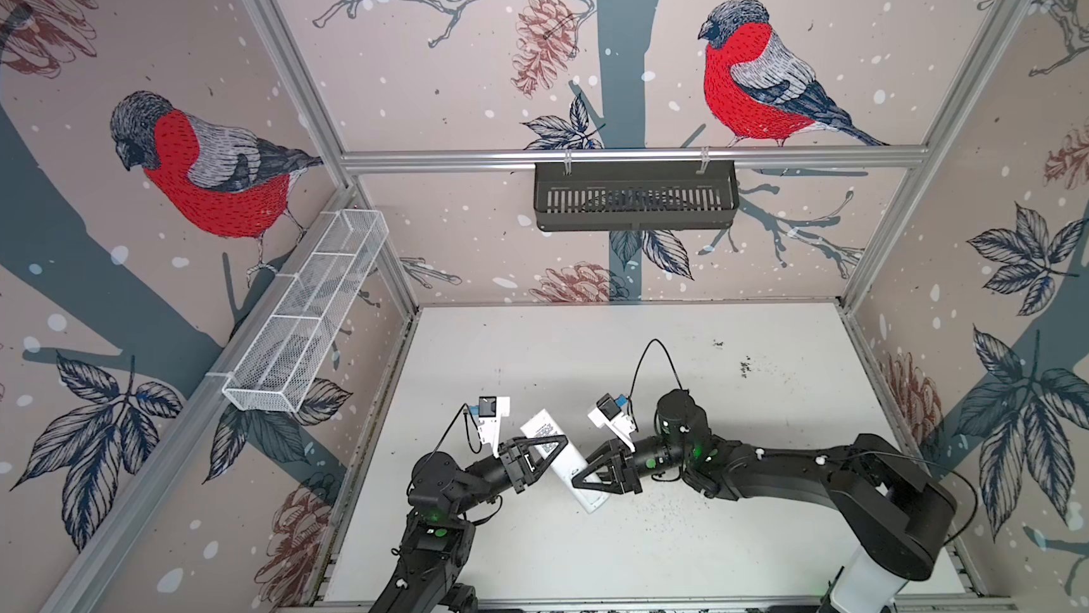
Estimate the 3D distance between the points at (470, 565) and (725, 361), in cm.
73.1
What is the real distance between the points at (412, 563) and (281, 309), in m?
0.474
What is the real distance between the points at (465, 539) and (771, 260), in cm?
97.4
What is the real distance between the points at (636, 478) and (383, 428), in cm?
63.6
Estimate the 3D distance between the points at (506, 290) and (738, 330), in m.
0.635
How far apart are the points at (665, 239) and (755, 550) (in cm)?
72.6
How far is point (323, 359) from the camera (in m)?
0.743
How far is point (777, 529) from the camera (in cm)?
84.9
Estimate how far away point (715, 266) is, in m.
1.223
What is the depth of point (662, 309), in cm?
126.8
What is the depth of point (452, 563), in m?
0.604
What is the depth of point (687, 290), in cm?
127.1
